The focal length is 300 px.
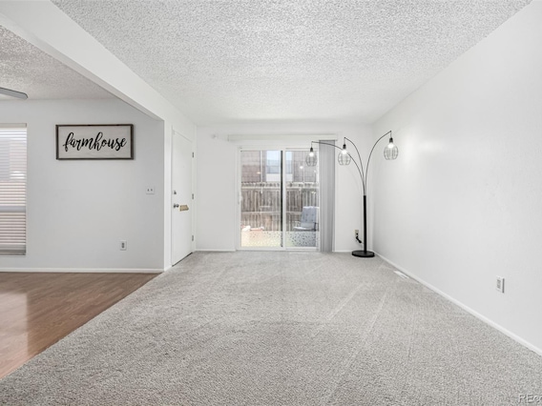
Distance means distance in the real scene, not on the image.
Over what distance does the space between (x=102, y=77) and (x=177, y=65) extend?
737 mm

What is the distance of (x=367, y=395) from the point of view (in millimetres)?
1549

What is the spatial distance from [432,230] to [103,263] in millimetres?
4313

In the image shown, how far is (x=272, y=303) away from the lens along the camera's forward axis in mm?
2902

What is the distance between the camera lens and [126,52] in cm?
285

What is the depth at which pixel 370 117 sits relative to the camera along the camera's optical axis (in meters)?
5.11

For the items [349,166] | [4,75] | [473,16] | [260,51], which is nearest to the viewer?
[473,16]

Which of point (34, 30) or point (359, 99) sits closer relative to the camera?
point (34, 30)

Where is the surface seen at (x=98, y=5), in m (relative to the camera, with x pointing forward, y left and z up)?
(2.16, 1.22, 1.40)

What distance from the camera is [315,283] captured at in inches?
142

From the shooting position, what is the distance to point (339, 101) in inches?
167

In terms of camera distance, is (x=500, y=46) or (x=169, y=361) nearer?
(x=169, y=361)

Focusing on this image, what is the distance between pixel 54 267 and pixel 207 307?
9.44 ft

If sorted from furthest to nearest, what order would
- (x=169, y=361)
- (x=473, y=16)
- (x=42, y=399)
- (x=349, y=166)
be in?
(x=349, y=166) → (x=473, y=16) → (x=169, y=361) → (x=42, y=399)

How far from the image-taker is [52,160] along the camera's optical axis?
4.31m

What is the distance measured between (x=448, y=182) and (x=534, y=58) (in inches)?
51.1

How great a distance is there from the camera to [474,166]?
2641 mm

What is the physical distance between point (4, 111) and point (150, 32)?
334 centimetres

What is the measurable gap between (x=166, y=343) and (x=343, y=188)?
4.26 m

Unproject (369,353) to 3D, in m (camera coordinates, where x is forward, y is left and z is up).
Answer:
(1.97, -0.65, -0.98)

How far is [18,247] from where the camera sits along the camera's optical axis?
4.38 m

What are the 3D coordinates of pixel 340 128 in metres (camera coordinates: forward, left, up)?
(5.57, -1.28, 1.38)

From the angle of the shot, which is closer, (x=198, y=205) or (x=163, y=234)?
(x=163, y=234)
